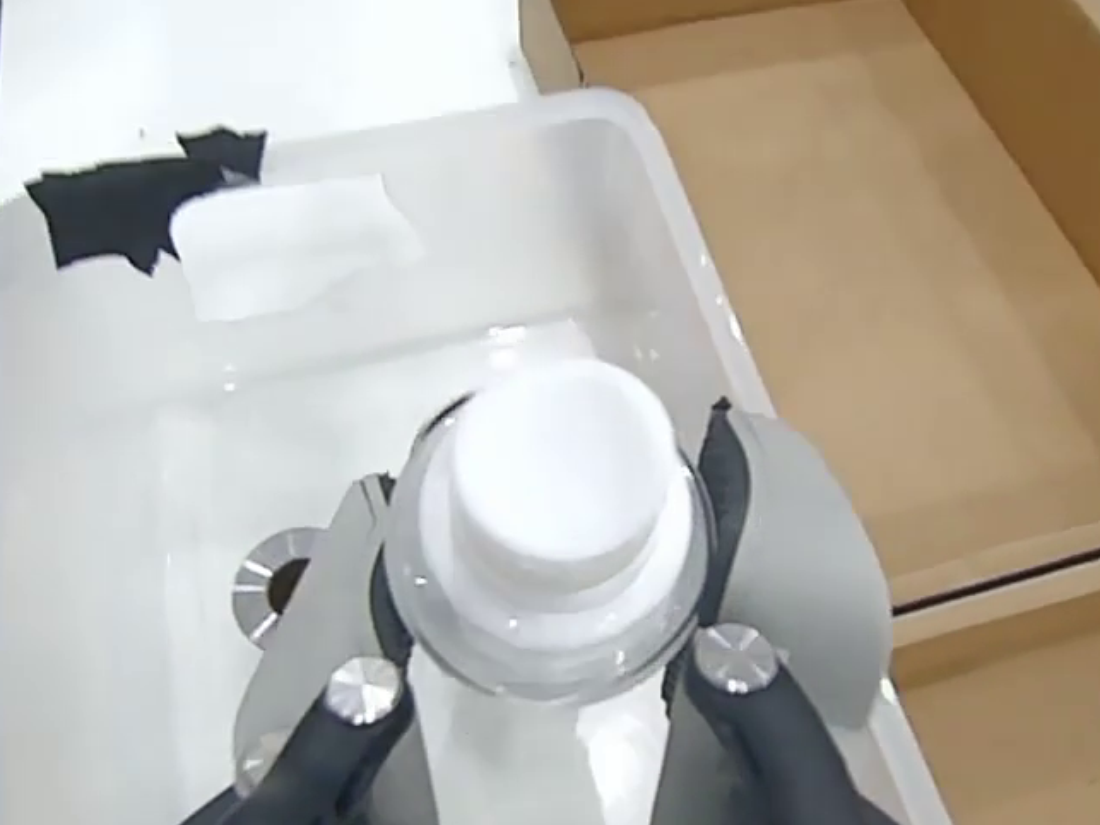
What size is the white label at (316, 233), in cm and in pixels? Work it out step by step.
Actual size ~ 7.1 cm
Endpoints: (182, 272), (397, 210)
Size in pixels = sqrt((397 - 182)**2 + (272 - 210)**2) = 224 px
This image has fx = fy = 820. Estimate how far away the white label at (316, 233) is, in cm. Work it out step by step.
Depth = focal length * actual size / size in pixels = 820 * 7.1 / 224 = 26.0 cm
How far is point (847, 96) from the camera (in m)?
0.39
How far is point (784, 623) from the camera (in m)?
0.10
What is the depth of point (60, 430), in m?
0.26
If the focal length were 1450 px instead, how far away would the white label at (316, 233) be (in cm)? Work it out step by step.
Depth = focal length * actual size / size in pixels = 1450 * 7.1 / 224 = 46.0 cm
